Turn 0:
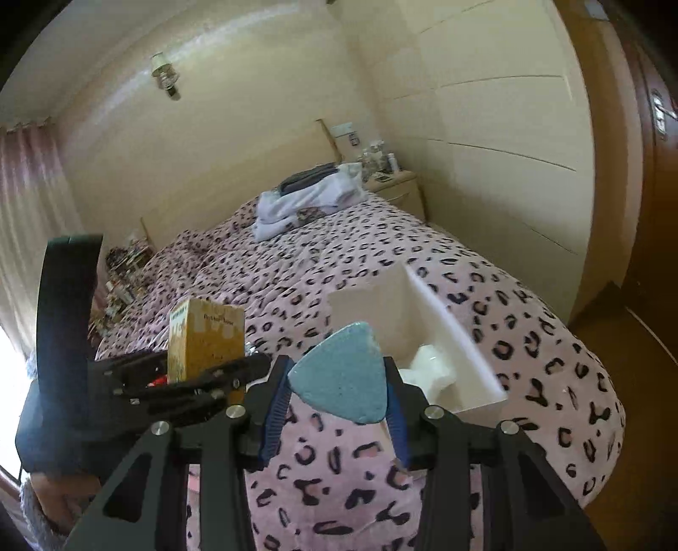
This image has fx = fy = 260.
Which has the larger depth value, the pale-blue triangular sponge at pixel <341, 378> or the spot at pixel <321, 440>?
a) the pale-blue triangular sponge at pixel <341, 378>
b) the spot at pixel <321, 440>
b
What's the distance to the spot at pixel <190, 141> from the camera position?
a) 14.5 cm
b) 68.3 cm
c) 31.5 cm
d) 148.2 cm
d
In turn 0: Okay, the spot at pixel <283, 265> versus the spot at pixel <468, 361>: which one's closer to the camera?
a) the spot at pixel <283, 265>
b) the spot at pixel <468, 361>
b
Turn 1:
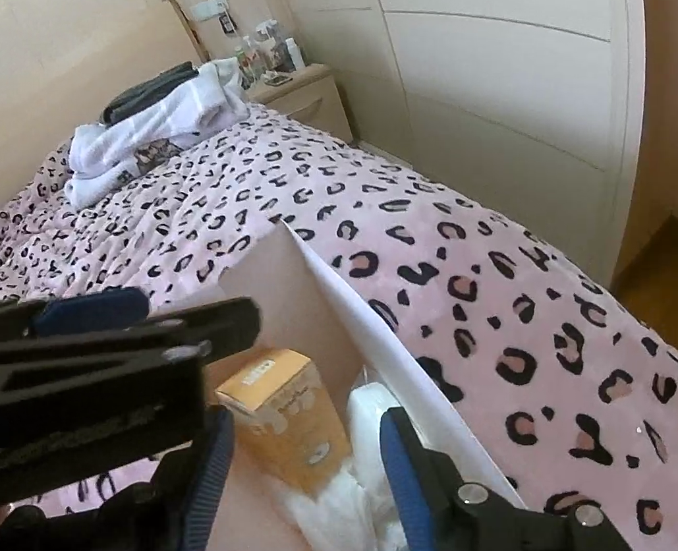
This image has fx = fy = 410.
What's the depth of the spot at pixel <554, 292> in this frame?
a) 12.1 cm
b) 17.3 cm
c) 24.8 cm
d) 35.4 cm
d
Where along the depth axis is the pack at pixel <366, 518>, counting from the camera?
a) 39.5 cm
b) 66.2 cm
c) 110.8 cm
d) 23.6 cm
d
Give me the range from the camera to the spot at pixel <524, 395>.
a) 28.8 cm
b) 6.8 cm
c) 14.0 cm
a
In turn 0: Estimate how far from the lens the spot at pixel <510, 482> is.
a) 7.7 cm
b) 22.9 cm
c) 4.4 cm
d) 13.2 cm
c
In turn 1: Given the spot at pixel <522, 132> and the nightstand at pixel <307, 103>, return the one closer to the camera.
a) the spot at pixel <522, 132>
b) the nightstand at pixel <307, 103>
a
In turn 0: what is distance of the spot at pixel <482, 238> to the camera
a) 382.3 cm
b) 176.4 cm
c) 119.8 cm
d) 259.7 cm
c
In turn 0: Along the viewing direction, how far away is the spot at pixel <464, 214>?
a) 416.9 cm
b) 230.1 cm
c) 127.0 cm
c
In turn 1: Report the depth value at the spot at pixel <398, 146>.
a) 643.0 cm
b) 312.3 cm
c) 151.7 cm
c
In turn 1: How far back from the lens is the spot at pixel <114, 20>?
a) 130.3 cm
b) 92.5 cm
a
